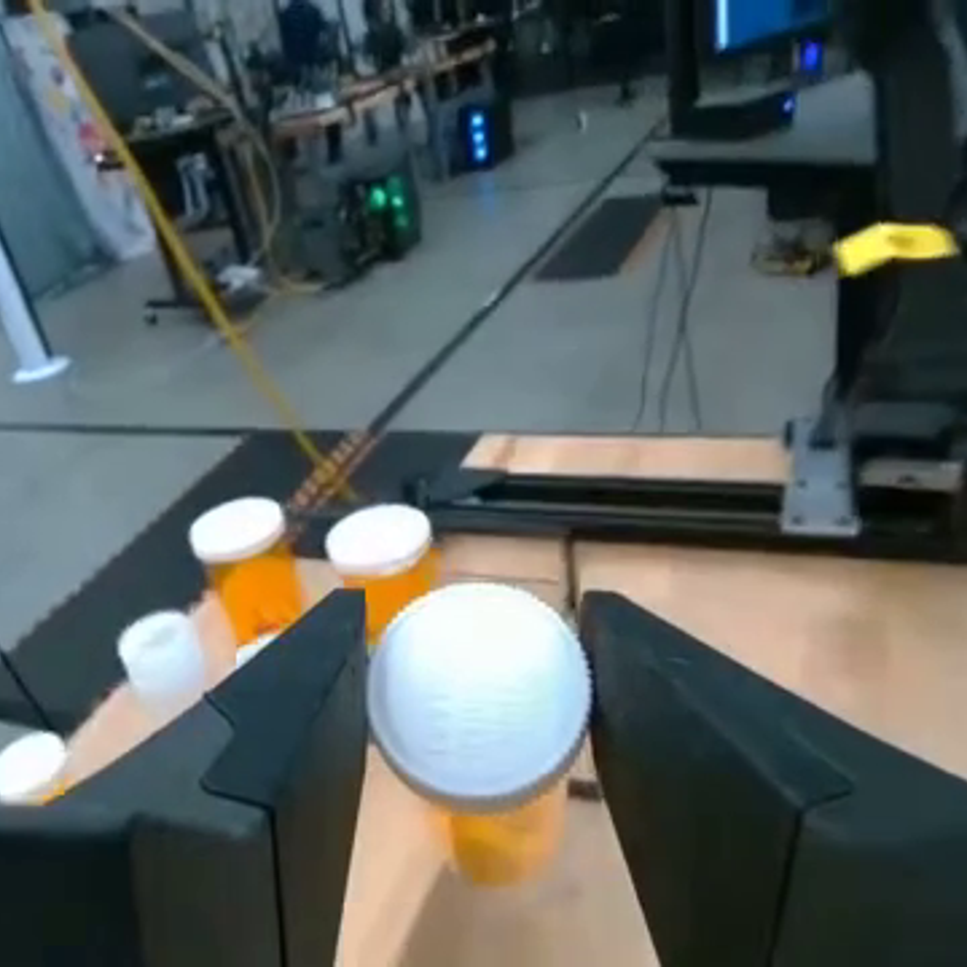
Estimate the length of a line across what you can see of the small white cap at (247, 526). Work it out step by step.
Real span ≈ 4.5 cm
Edges: (190, 545), (282, 515)
Apparent span = sqrt((282 - 190)^2 + (545 - 515)^2) = 97 px
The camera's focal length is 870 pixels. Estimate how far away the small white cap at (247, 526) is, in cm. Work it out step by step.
Depth = focal length * real span / apparent span = 870 * 4.5 / 97 = 40.4 cm
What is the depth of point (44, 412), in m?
3.87
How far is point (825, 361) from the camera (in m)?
2.75
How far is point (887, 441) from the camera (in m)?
0.32
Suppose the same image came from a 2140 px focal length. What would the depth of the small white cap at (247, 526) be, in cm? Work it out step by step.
Depth = focal length * real span / apparent span = 2140 * 4.5 / 97 = 99.3 cm
